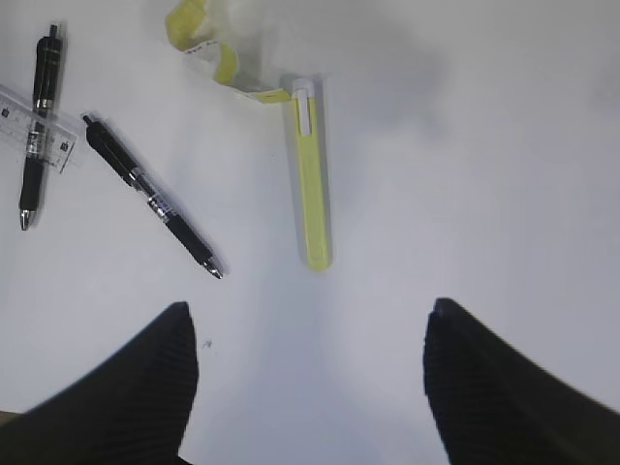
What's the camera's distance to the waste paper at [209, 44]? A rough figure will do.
~31 cm
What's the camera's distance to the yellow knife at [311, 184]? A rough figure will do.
~32 cm
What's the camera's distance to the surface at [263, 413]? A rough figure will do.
~35 cm
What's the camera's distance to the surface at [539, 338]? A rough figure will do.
~32 cm
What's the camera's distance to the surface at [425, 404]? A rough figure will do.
~33 cm
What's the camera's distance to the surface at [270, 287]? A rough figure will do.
~34 cm
